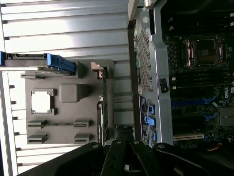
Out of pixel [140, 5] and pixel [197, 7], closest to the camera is pixel [140, 5].
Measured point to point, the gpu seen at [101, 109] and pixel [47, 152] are 209 mm apart.
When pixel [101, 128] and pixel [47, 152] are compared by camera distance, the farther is pixel [47, 152].
